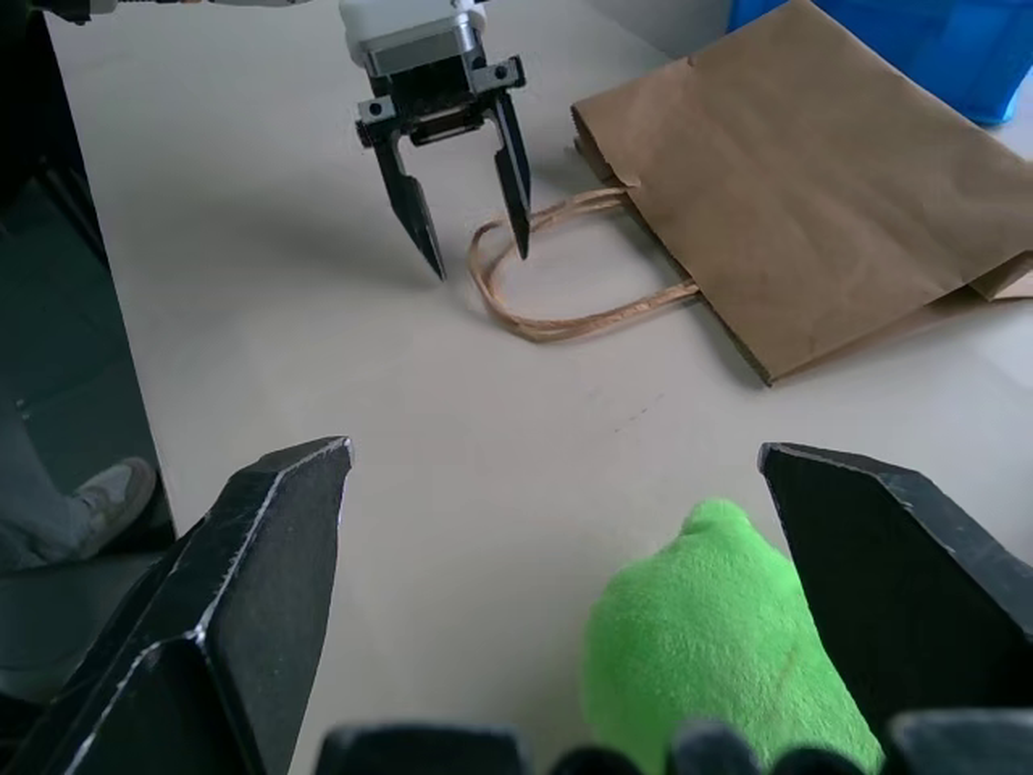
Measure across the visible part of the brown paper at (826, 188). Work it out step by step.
Actual size: about 14.7 cm
Edges: (678, 261), (965, 121)
Size in the image = sqrt((965 - 678)^2 + (261 - 121)^2) = 319 px
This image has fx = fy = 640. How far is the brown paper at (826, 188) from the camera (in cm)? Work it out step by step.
Depth = focal length * actual size / size in the image = 640 * 14.7 / 319 = 29.5 cm
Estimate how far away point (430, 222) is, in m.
0.306
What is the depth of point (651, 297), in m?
0.300
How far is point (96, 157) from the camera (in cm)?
39.1
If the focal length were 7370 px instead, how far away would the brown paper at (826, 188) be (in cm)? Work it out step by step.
Depth = focal length * actual size / size in the image = 7370 * 14.7 / 319 = 339.6 cm
